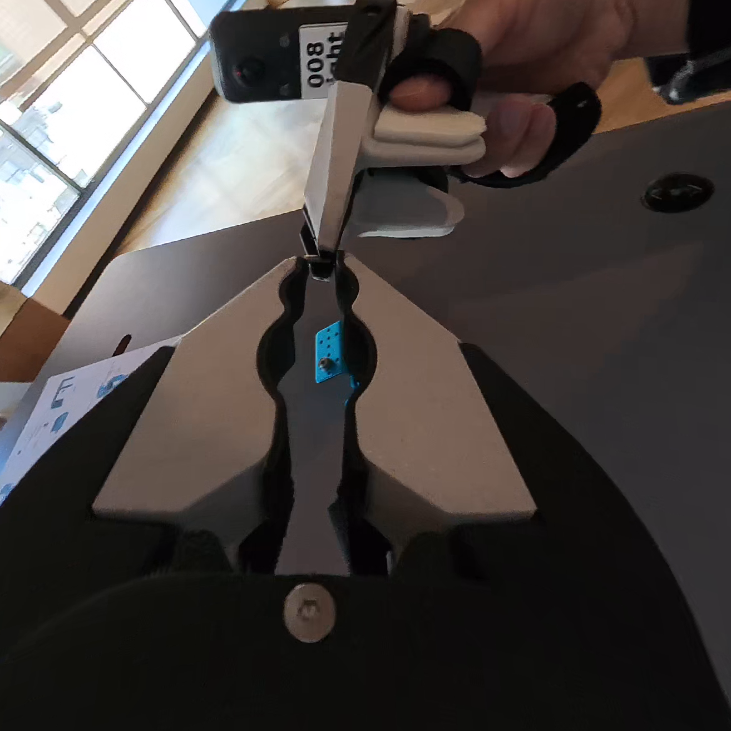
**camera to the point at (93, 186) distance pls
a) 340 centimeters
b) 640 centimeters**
a

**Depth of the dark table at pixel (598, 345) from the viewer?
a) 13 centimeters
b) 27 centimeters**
b

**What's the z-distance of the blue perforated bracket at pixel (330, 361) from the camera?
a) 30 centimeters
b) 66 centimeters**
a

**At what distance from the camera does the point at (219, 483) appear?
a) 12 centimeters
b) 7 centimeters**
b

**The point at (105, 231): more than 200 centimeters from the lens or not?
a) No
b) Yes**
b

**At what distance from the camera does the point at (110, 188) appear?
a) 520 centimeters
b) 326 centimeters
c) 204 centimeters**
b

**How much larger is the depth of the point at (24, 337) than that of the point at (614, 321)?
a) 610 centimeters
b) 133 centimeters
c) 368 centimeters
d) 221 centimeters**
d

